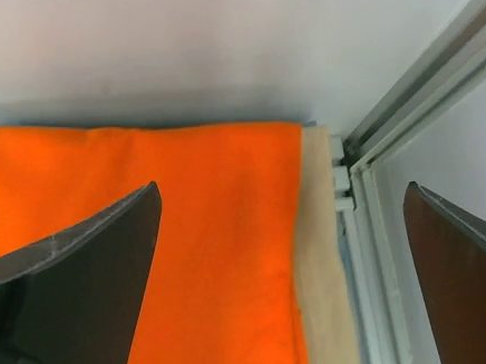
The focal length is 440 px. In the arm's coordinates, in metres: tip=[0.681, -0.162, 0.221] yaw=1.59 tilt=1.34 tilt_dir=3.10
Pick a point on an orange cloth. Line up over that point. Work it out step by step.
Orange cloth: at (217, 333)
Going straight down, the gripper lands at: (228, 264)
Gap right in the image ≈ -0.004 m
Gap up in the image ≈ -0.037 m
Image right, in the arm's axes = (cos(yaw), sin(yaw)) = (cos(1.59), sin(1.59)) = (-0.019, 1.000)
Image up, in the arm's axes = (-sin(yaw), cos(yaw)) = (-1.000, -0.019)
Move = gap right × image right + gap up × image up = -0.004 × (-0.019, 1.000) + (-0.037) × (-1.000, -0.019) = (0.037, -0.003) m
Goal = tip + move = (0.681, -0.162) + (0.037, -0.003) = (0.718, -0.165) m
Distance to move = √(0.037² + (-0.003)²) = 0.037 m
Lined up before the move (within 0.02 m)? 0.037 ≥ 0.02, so no
